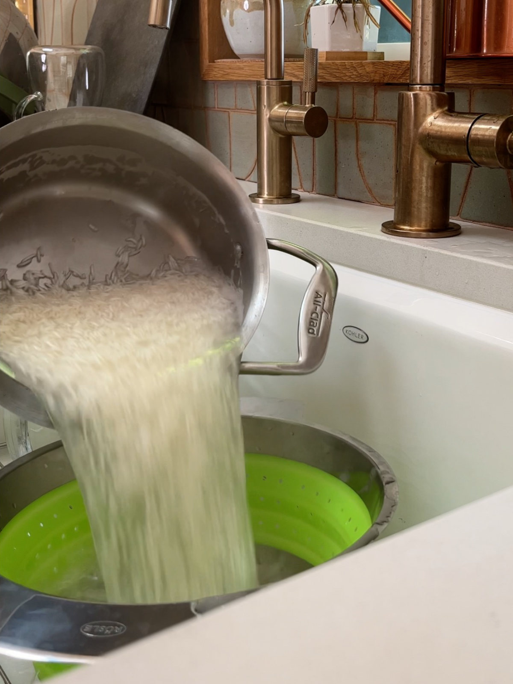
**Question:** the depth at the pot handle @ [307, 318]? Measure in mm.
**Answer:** 863 millimetres.

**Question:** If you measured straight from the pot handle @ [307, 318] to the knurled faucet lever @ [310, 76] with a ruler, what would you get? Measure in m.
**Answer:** 0.305 metres.

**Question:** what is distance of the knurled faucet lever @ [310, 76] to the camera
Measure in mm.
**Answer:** 1071 millimetres.

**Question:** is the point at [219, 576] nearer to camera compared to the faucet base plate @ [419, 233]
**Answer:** Yes.

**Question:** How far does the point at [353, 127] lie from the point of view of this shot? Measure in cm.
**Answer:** 114.1 centimetres.

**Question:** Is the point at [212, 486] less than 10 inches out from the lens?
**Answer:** No.

